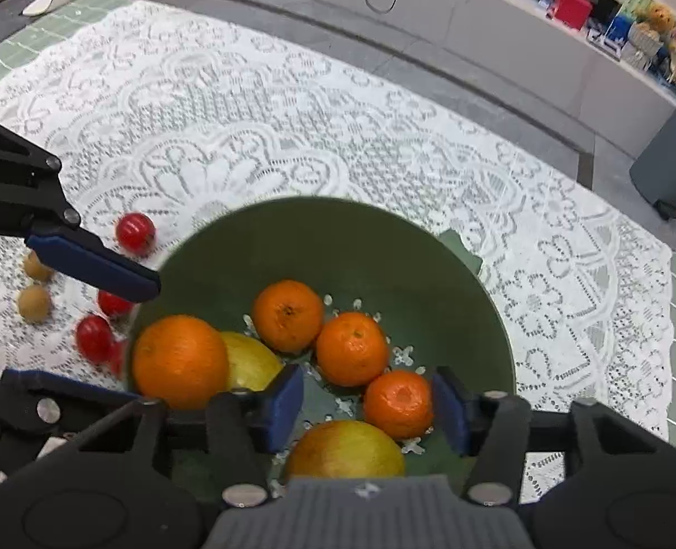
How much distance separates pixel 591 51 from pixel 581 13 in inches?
7.11

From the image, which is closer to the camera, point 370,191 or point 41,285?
point 41,285

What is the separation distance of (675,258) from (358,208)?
1.466 ft

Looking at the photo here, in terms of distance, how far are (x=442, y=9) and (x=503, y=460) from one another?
167.2 centimetres

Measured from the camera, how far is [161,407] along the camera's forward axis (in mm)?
94

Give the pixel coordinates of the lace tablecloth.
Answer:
(263, 123)

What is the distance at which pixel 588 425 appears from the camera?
0.072 m

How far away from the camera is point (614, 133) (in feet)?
4.274

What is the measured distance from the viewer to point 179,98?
0.406 metres

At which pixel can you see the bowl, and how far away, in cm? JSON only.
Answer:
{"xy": [319, 234], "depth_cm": 26.0}

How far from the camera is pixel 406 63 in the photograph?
4.400 feet

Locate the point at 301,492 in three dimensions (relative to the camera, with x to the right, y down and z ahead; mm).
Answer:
(-5, 31, 53)

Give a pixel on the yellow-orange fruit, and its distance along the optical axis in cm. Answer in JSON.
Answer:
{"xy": [346, 453], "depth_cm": 18.4}

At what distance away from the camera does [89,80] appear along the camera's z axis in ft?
1.346

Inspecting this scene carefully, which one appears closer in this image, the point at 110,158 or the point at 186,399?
the point at 186,399

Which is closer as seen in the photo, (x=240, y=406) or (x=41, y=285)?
(x=240, y=406)

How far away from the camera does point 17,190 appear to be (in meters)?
0.113

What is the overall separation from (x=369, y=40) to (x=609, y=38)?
0.985 meters

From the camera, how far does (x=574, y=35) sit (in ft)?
3.755

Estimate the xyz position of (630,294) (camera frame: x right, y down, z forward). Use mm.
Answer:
(304, 21, 360)
